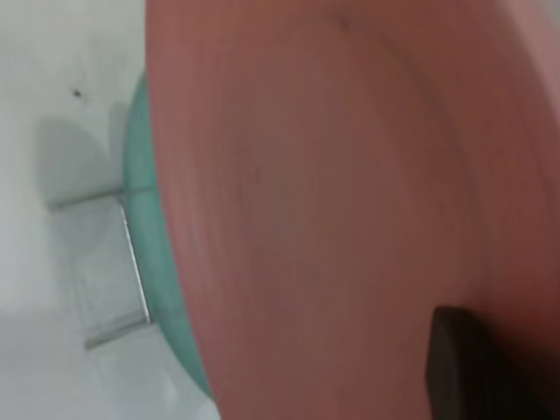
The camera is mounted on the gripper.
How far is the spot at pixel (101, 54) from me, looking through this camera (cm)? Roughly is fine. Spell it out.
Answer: Thirty-five centimetres
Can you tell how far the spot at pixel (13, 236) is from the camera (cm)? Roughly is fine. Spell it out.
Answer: Thirty-one centimetres
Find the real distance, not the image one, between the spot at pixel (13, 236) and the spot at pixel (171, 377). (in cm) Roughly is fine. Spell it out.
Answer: Thirteen centimetres
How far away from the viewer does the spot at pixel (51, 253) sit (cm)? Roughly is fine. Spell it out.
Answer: Thirty-two centimetres
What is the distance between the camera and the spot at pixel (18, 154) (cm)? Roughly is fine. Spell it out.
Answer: Thirty-two centimetres
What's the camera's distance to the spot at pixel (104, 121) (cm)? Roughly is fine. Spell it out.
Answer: Thirty-five centimetres
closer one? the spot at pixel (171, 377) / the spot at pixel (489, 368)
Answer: The spot at pixel (489, 368)
